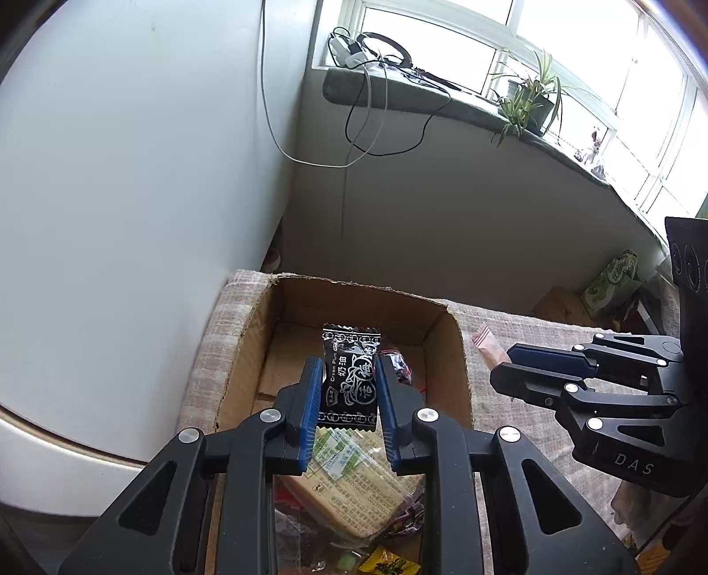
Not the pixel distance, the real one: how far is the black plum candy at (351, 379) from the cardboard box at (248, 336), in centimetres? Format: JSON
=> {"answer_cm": 11.3}
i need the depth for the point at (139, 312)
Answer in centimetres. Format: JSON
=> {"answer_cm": 14.1}
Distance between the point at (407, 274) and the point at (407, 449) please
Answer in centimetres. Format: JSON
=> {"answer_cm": 74.8}
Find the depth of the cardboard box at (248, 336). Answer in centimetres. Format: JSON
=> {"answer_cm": 19.2}
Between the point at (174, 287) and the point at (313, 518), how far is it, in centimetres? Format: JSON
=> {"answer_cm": 20.0}
